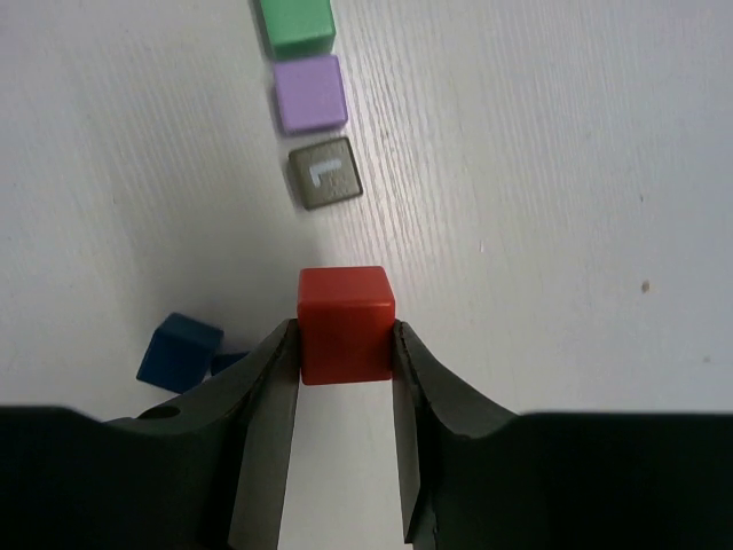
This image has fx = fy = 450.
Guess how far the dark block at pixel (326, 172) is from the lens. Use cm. 20.9 centimeters.
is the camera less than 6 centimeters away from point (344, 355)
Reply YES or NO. NO.
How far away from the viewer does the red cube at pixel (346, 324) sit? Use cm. 13.9 centimeters.
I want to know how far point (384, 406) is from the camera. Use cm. 27.1 centimeters.
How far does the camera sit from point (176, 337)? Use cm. 21.8 centimeters.
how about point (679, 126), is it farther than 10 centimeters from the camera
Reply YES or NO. YES.
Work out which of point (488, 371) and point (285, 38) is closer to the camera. Point (285, 38).
